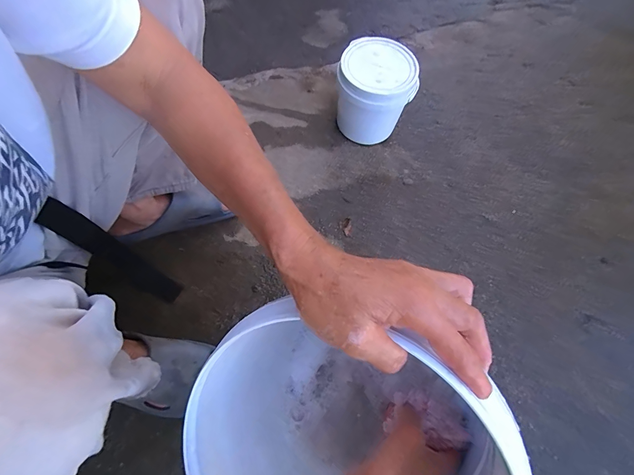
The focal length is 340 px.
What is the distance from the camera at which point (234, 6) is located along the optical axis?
2.852ft

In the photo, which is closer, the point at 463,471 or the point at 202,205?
the point at 463,471

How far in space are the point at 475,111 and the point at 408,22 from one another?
29.8 cm

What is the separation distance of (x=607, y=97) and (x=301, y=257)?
89.6 centimetres

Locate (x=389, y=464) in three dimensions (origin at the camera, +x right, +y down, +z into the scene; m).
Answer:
(0.062, 0.194, 0.292)

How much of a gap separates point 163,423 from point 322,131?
1.935ft

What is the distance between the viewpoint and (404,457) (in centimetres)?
29.9

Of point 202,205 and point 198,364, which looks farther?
point 202,205

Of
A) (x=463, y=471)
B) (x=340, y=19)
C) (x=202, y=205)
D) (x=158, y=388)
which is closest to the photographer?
(x=463, y=471)

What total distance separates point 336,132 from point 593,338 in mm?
592

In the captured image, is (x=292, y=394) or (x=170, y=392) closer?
(x=292, y=394)

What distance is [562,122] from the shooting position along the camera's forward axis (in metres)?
0.75

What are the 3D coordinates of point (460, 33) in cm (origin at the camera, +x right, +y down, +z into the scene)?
(35.2, -50.0, 83.5)

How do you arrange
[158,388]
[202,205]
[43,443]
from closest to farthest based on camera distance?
[43,443] < [158,388] < [202,205]

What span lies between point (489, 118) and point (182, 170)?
648 mm

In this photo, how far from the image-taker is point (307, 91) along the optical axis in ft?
2.50

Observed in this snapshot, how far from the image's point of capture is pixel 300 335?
0.46 meters

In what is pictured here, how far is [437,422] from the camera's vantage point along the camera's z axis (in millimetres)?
369

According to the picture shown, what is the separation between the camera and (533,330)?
0.58 meters

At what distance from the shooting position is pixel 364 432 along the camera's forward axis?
0.44 meters

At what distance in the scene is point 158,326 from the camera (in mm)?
555

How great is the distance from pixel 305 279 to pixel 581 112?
86.0 cm

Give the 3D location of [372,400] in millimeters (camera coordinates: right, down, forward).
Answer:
(74, 220, 460)
